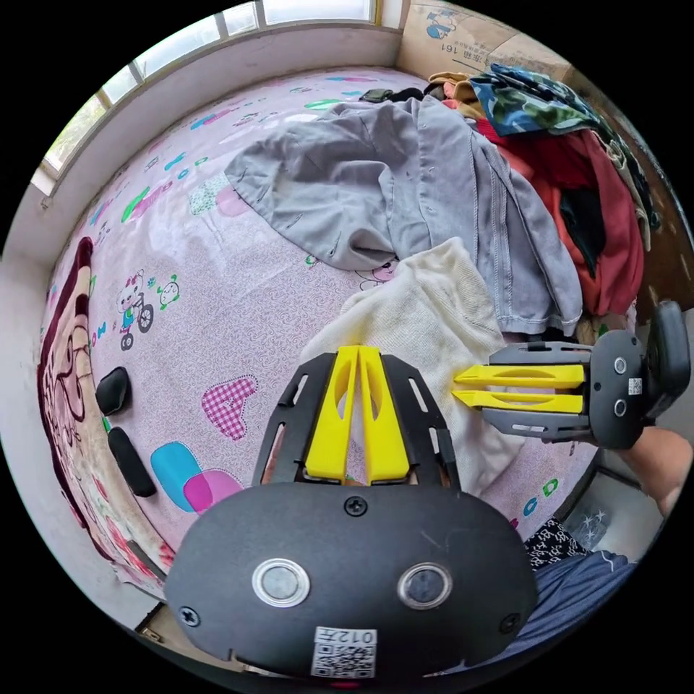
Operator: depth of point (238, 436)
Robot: 10.2 in
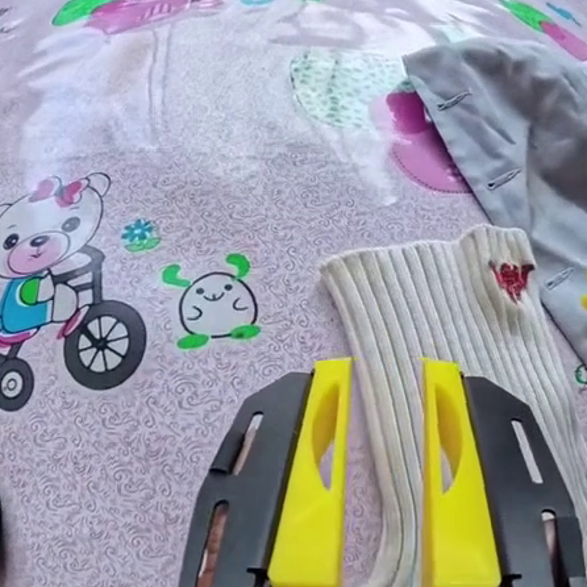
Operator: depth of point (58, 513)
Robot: 7.0 in
